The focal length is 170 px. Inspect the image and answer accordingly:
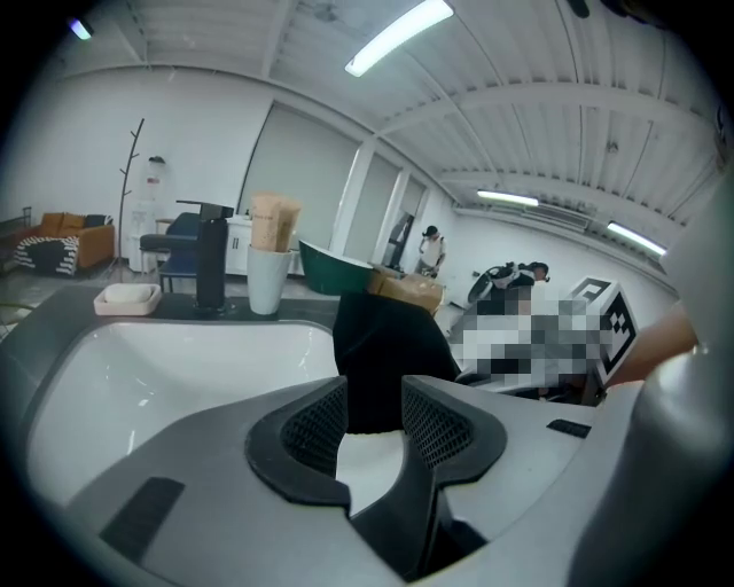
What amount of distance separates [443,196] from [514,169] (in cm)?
200.0

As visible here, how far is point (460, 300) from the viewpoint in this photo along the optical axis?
438.0 centimetres

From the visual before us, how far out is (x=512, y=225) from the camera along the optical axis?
3.328 meters

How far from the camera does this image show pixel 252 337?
25.8 centimetres

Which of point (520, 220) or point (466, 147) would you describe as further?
point (520, 220)

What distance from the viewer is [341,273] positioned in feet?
8.166

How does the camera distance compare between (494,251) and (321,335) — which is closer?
(321,335)

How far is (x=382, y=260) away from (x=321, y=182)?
202.5 cm

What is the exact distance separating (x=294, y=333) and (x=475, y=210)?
16.166 feet

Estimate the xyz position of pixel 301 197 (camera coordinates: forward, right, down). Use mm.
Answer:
(2386, -1109, -1454)

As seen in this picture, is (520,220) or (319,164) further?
(520,220)

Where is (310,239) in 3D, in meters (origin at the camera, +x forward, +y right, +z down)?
(2.740, -1.043, -0.879)

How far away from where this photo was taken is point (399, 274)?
310.1cm

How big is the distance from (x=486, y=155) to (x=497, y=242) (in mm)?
2365

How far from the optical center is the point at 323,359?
301 millimetres

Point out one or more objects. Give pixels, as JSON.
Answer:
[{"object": "bag", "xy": [383, 355]}]

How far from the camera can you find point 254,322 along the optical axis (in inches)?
10.55

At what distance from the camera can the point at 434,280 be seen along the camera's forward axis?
285.4cm
